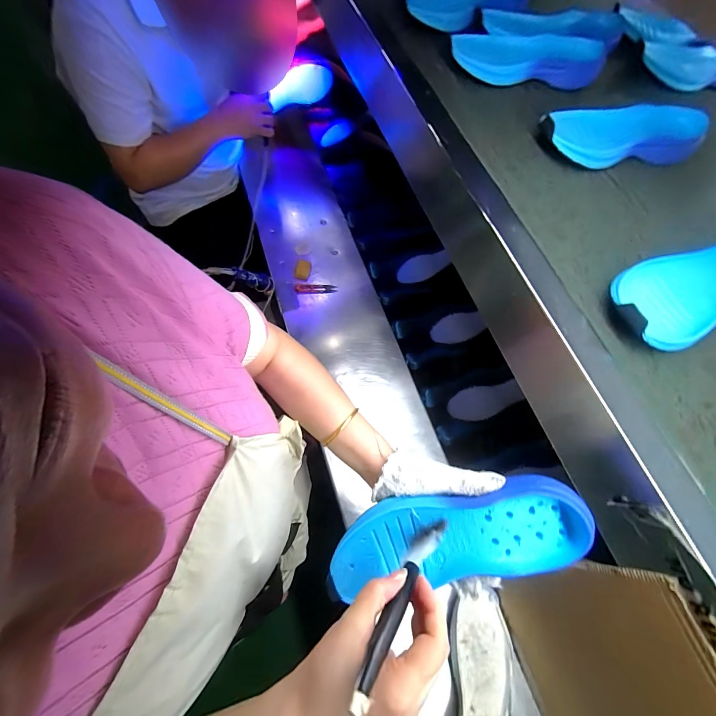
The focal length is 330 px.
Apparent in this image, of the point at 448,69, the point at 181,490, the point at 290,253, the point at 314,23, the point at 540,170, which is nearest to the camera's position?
the point at 181,490

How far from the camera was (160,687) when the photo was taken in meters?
0.21

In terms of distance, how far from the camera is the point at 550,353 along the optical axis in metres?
0.85

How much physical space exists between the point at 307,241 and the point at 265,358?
1.992 ft

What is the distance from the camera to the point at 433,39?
548 mm

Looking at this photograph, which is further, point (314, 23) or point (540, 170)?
point (314, 23)

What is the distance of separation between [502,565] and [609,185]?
0.50 m

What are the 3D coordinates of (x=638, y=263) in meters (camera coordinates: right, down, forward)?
(0.309, -0.104, 0.367)

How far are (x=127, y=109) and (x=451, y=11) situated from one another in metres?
0.67

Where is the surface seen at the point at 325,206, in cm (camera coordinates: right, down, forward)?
(-9.8, -44.9, 99.0)

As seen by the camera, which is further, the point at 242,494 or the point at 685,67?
the point at 685,67

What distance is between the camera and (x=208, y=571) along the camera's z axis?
22.8cm

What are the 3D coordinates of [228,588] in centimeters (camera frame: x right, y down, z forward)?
(-9.7, 17.2, 24.9)

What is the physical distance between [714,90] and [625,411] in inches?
28.04

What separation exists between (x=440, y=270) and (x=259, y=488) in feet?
2.55

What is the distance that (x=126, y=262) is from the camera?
200 mm

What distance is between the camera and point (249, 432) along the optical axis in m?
0.28

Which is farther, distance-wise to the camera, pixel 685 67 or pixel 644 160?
pixel 685 67

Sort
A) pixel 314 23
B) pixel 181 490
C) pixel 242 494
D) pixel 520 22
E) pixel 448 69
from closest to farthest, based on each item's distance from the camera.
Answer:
1. pixel 181 490
2. pixel 242 494
3. pixel 448 69
4. pixel 520 22
5. pixel 314 23

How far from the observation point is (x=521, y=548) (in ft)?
1.04

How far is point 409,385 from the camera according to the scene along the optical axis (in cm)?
75.6

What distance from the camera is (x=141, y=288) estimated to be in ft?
0.68
